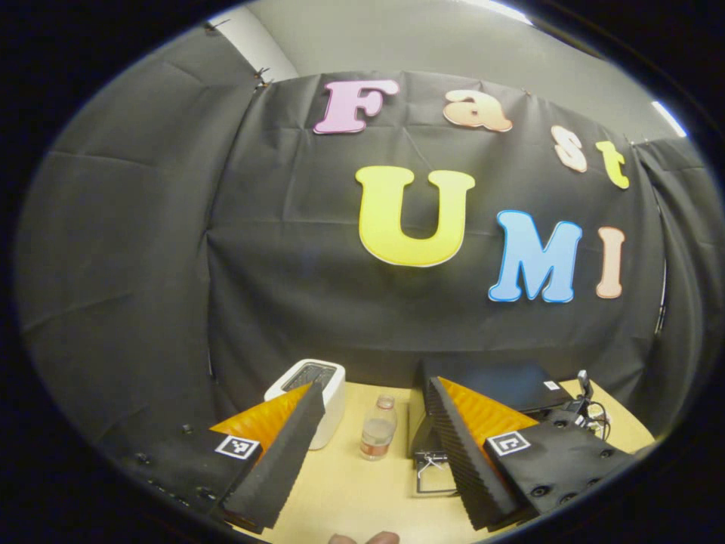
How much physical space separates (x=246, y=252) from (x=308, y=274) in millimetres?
237

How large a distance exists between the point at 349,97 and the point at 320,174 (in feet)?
1.237

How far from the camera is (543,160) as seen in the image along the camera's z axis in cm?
56.6

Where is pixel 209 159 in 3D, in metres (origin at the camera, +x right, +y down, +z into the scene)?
(-0.539, -0.453, 0.637)

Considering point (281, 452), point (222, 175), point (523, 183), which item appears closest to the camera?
point (281, 452)

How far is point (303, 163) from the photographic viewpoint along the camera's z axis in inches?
27.15

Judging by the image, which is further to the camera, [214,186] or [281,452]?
[214,186]

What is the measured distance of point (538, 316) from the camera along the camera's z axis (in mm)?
643

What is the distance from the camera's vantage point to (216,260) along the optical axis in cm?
75.6

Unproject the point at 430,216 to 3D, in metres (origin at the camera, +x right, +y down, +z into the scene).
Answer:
(0.198, -0.185, 0.670)

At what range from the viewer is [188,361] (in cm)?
61.8

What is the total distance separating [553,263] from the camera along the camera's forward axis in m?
0.615

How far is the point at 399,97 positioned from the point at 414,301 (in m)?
0.796

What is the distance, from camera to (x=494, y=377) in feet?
1.514

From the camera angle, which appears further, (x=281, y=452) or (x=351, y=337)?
(x=351, y=337)

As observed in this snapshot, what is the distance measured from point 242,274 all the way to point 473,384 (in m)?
0.773

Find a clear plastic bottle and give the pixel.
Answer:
[378, 431]

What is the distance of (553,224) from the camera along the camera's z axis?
0.604 meters
